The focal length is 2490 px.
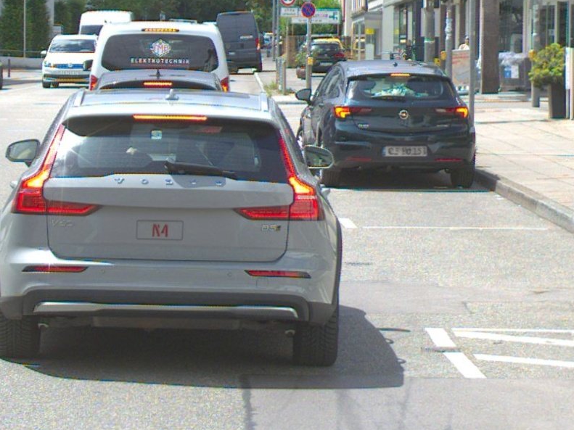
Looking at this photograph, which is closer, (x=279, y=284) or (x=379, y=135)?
(x=279, y=284)

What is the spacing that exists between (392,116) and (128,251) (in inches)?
626

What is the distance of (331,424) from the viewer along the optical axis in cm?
1143

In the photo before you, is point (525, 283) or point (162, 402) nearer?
point (162, 402)

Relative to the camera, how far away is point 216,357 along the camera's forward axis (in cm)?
1404

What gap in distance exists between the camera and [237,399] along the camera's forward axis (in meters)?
12.3

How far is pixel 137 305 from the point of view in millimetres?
12682

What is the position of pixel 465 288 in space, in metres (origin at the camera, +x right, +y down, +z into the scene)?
(1.30, 0.54, 18.17)

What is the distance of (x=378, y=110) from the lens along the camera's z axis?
93.2 ft

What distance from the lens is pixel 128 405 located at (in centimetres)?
1172

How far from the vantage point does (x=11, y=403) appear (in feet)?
38.6

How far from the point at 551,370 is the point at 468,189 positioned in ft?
48.9

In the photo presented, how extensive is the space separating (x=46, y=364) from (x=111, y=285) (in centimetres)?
103

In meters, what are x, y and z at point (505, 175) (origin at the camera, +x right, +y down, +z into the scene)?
(2.61, -0.47, 29.75)

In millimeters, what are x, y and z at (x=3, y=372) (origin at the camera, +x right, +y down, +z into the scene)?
(-1468, 812, 12902)

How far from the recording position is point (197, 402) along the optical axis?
12.0 m

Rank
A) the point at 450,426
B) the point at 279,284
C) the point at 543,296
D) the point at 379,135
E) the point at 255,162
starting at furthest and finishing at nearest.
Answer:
the point at 379,135
the point at 543,296
the point at 255,162
the point at 279,284
the point at 450,426

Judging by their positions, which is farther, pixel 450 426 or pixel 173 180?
pixel 173 180

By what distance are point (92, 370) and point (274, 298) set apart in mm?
1214

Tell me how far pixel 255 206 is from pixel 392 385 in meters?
1.23

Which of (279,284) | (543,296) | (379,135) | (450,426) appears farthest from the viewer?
(379,135)

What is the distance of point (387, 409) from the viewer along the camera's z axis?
1236cm

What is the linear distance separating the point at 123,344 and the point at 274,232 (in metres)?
1.98
